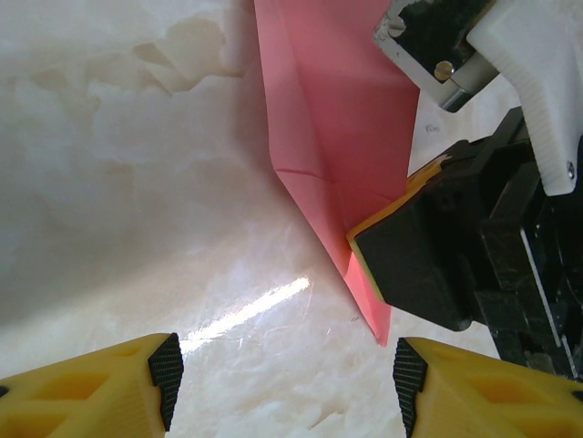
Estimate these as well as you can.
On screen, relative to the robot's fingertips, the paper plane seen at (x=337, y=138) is higher.
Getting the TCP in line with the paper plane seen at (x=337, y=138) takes 24 mm right and 31 mm up.
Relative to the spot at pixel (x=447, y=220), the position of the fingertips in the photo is lower.
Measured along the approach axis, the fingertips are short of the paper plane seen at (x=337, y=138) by 109 mm.
